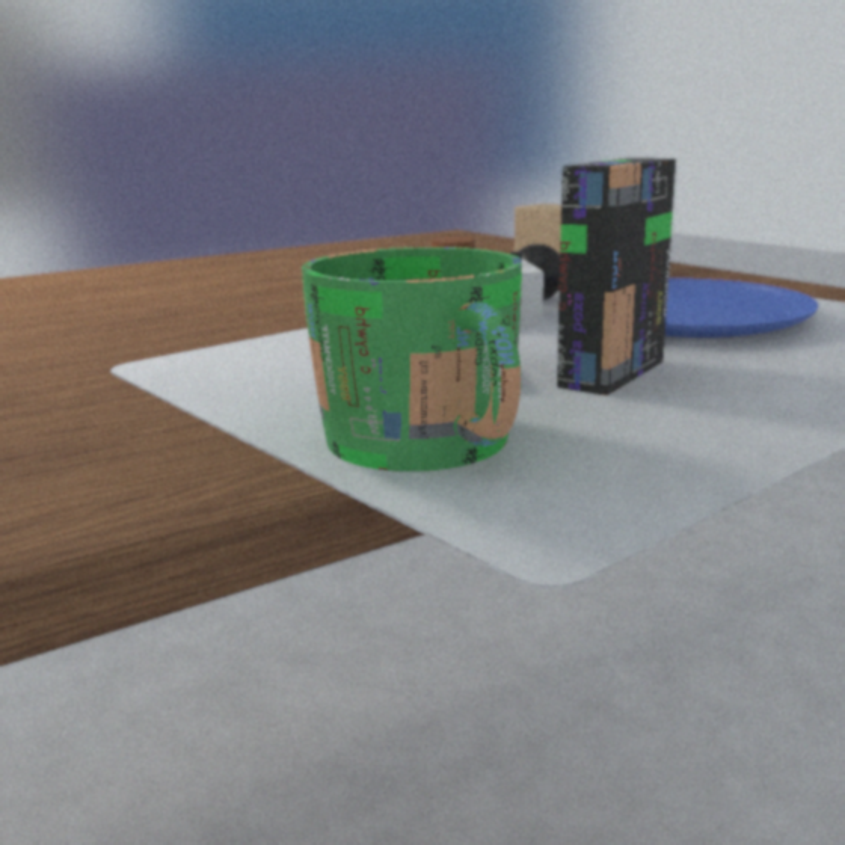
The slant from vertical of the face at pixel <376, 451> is 8°.
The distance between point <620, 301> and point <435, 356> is 12.9 centimetres.
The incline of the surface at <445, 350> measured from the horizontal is 87°.
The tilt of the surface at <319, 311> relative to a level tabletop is 88°.
